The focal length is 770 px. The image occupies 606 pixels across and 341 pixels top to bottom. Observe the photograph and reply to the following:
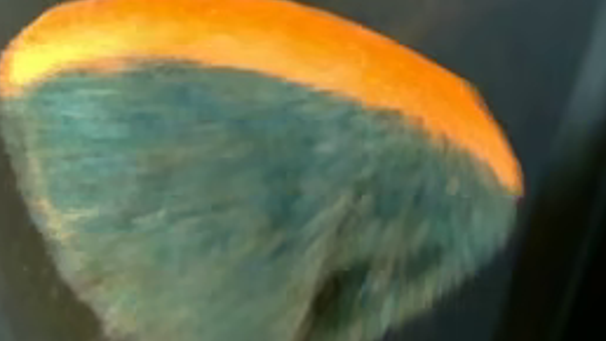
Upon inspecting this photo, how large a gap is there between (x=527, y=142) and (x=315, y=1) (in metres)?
0.05

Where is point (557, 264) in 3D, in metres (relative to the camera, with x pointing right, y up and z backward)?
(0.046, -0.017, -0.147)

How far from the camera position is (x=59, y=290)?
5.14 inches

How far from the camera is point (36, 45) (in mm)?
118

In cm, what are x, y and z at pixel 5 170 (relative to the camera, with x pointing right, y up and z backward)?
(-5.0, 0.0, -12.5)

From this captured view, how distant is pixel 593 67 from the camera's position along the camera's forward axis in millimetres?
140

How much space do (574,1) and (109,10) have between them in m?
0.08

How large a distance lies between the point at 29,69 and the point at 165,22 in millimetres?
23

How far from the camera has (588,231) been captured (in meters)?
0.15

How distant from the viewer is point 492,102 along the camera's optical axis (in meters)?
0.14

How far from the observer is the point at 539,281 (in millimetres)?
147

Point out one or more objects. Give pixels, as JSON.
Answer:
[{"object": "orange-and-green sponge", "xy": [257, 186]}]

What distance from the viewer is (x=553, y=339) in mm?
149

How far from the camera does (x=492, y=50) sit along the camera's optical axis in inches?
5.36

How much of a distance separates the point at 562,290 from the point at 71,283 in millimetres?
88
